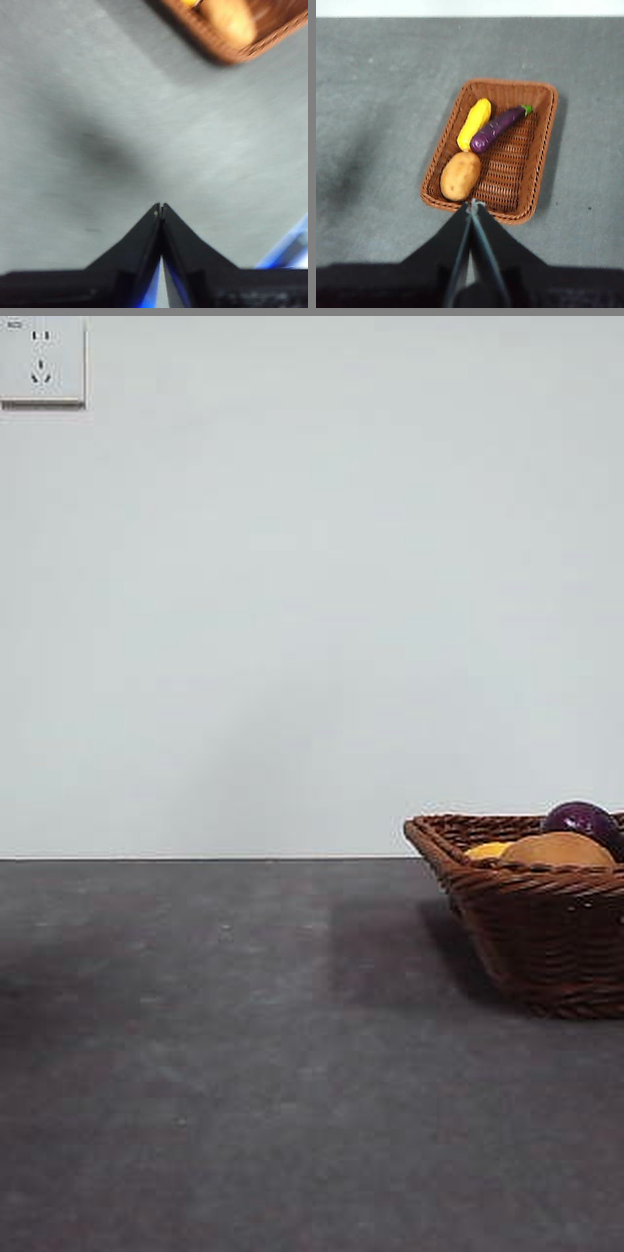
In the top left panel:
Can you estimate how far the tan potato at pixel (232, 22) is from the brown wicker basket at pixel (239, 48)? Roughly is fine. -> That's roughly 4 centimetres.
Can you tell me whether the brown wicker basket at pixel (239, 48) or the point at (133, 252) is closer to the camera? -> The point at (133, 252), by the look of it.
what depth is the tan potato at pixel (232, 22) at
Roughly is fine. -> 42 centimetres.
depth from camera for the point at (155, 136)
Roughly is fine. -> It's 39 centimetres away.
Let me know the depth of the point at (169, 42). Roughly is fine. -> It's roughly 44 centimetres from the lens.
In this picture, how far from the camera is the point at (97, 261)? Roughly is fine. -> 8 centimetres, roughly.
